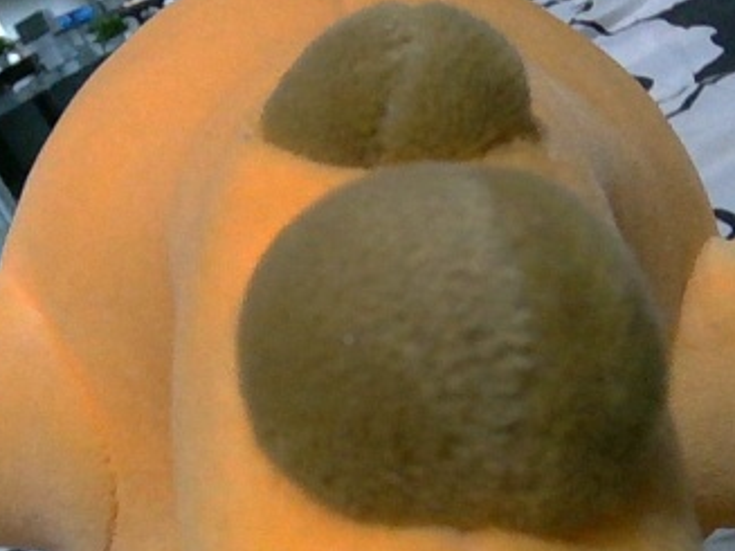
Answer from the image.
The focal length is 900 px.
Prompt: Judging from the image, how far is point (711, 3) from the orange-yellow plush toy seen at (358, 426), in centimeters? Leave out the unit.
Response: 96.9

Prompt: Judging from the image, how far is point (421, 295) from point (482, 70), in centimeters? Leave out the unit.
Response: 1.9

Prompt: Judging from the image, how far is point (616, 376) from point (279, 329), in centimeters? Leave out the unit.
Response: 1.9

